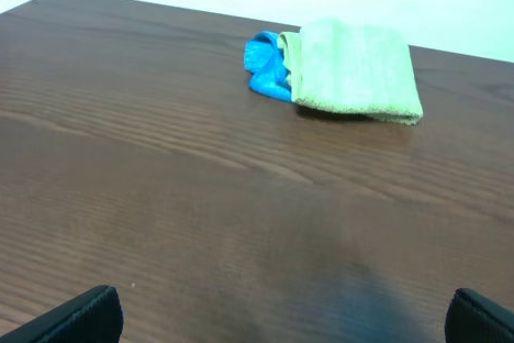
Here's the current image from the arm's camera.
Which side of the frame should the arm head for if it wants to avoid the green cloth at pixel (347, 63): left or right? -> left
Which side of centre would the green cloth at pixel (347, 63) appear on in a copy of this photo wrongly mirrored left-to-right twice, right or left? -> right
